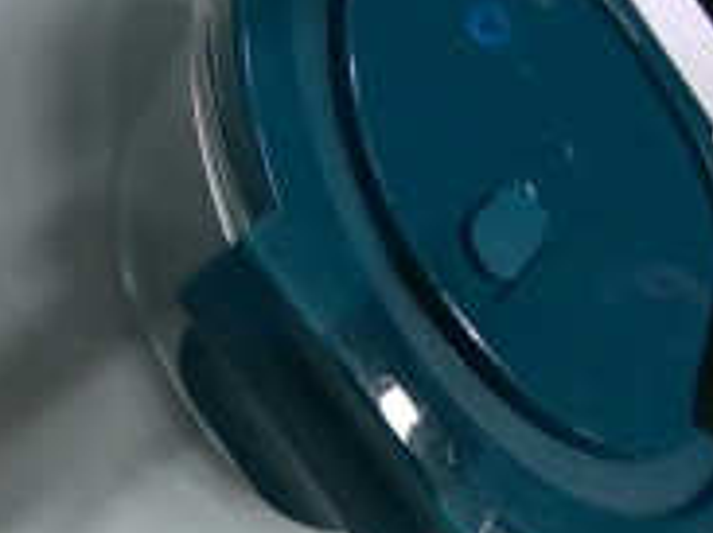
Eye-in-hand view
Question: Could you estimate how far the surface at [216, 56] is from the camera in m?
Answer: ~0.116 m

Question: Judging by depth only, is the surface at [251, 103] nearer to the viewer than the container at pixel [473, 200]? Answer yes or no.
Answer: yes

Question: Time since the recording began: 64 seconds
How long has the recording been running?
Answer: 64 seconds

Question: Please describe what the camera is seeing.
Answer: A clear container with a teal lid fills most of the view, seen close up and at a tilt. The lid has a side flap and a small raised tab near its middle. A plain grey surface with soft shadows shows on the left, and bits of dark and pale objects show at the right edge.

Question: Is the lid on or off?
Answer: The lid is on, covering the top of the clear container.

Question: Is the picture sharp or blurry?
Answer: It is rather blurry, with soft edges and little fine detail.

